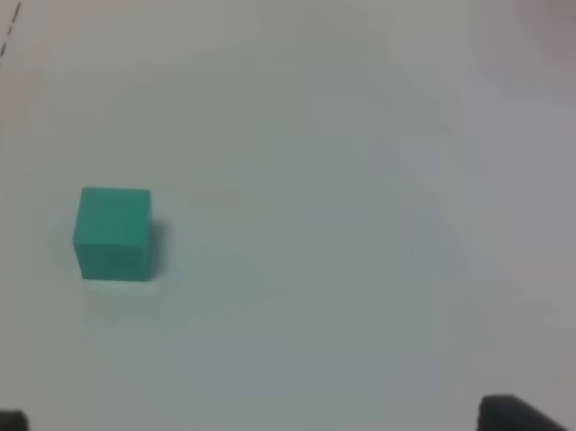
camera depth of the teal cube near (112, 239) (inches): 14.7
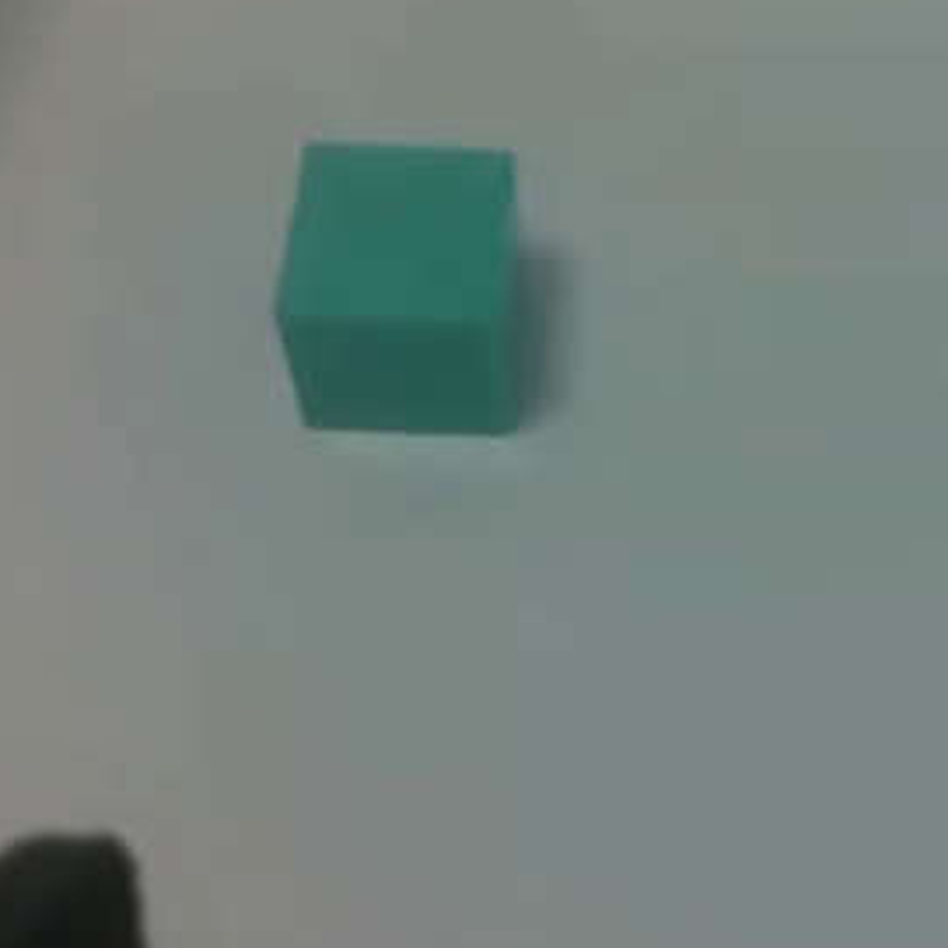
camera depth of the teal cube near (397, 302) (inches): 14.7
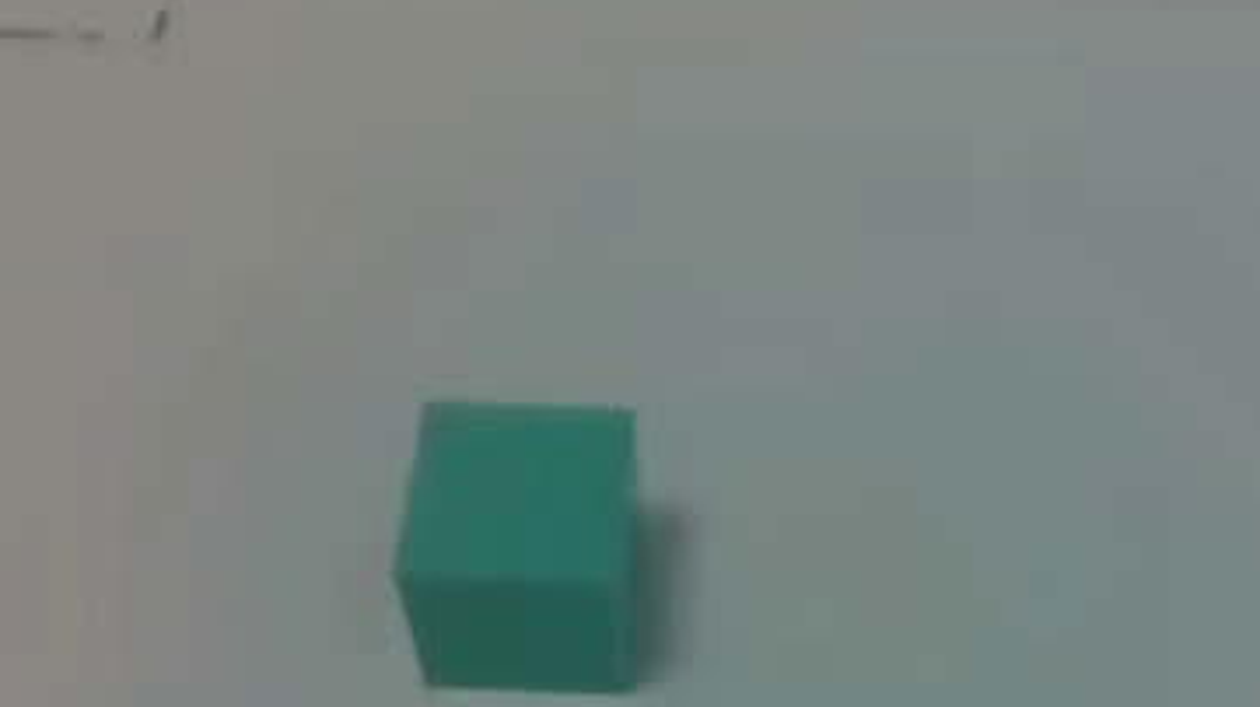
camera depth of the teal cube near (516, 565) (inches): 14.7
